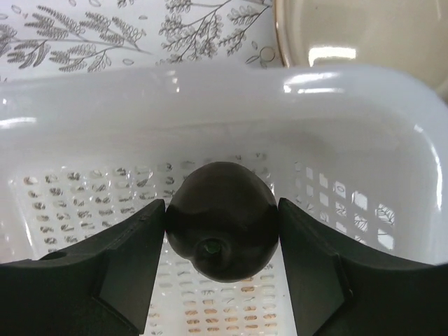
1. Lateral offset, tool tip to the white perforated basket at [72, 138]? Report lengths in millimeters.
Left 97 mm
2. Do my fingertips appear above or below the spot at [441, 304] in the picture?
Above
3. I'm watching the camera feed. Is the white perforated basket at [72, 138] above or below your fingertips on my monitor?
Above
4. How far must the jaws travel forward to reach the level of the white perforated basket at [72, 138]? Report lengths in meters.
Around 0.048 m
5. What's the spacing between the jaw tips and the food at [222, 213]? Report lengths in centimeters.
Around 2.4 cm
